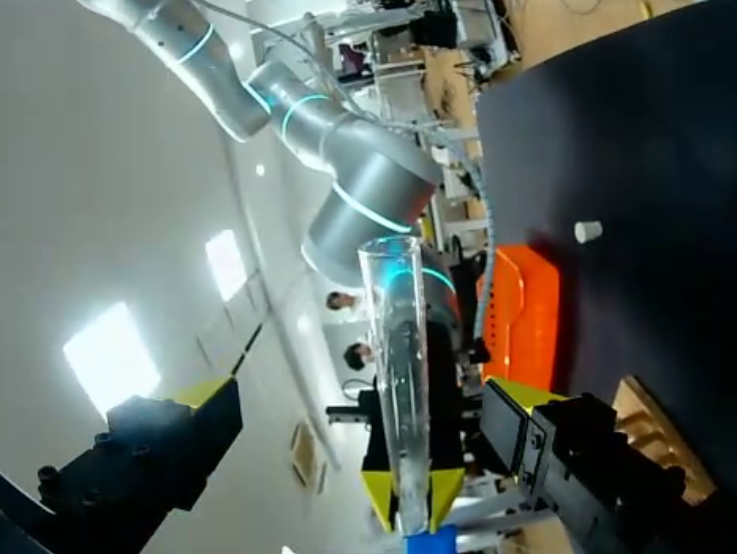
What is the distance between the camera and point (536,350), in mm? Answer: 447 mm
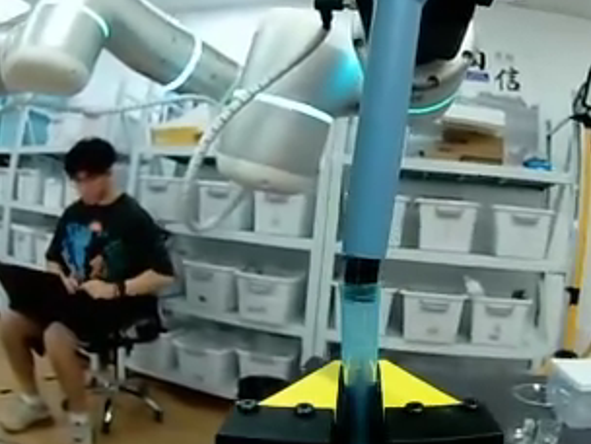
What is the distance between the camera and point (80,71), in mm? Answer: 449 mm
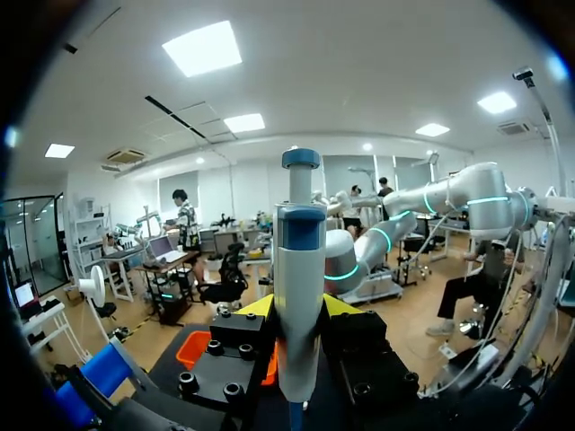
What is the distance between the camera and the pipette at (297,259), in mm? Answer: 83 mm
